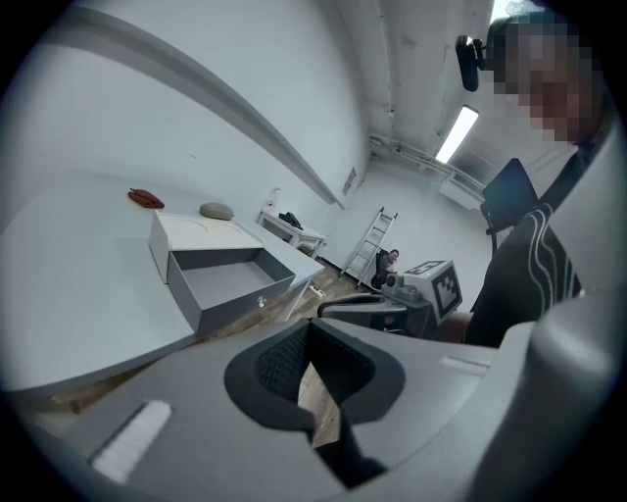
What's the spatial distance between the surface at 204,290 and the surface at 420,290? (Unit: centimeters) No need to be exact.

About 34 cm.

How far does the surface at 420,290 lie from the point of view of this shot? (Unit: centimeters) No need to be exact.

About 16 cm.

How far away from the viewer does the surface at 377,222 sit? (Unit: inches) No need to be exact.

About 115 in.

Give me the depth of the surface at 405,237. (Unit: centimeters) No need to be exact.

About 270 cm.

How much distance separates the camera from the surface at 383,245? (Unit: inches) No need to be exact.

About 113 in.

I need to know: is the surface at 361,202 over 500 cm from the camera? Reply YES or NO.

NO.

